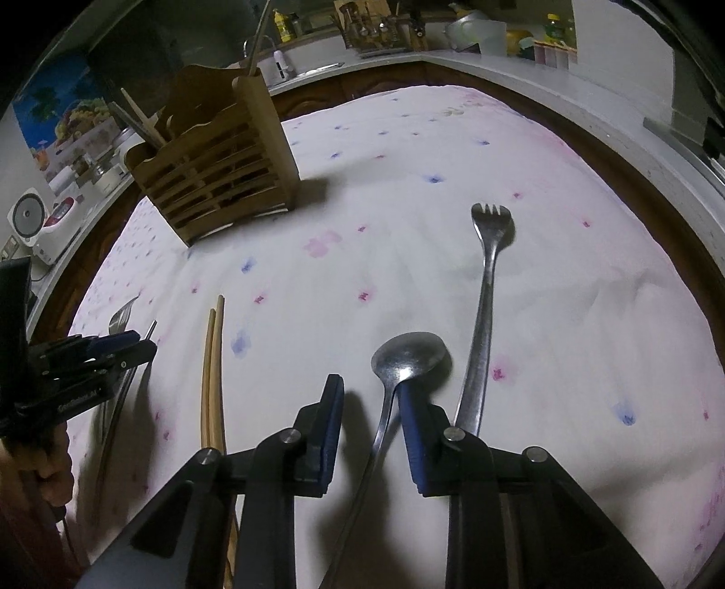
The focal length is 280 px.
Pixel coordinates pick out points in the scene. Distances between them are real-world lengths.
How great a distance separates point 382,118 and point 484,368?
0.395 m

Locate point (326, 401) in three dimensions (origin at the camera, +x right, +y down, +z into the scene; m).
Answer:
(-0.016, 0.034, 0.101)

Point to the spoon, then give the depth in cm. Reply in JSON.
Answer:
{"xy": [408, 358], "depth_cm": 12.2}

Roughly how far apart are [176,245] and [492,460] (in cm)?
35.8

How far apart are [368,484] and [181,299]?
0.214 meters

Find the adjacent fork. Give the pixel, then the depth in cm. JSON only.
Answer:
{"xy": [483, 317], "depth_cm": 13.6}

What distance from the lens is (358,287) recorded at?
0.168 meters

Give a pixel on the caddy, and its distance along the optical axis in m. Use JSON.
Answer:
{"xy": [218, 159], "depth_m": 0.191}

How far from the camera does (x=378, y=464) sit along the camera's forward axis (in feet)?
0.355

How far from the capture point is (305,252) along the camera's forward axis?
0.653 feet

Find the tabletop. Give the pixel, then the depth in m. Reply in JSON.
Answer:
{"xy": [567, 272], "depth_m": 0.136}

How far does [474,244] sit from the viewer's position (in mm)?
165

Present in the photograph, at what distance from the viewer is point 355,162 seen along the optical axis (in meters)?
0.269

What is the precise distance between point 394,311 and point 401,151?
0.205 metres

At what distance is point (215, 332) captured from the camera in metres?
0.175

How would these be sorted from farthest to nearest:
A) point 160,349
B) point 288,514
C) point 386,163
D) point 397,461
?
point 386,163
point 160,349
point 397,461
point 288,514

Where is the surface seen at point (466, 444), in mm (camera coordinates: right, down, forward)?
(30, 40, 74)

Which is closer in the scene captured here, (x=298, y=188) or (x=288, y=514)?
(x=288, y=514)

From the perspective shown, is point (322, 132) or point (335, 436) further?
point (322, 132)

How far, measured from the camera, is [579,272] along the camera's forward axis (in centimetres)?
13.3

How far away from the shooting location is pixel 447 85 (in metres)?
0.383
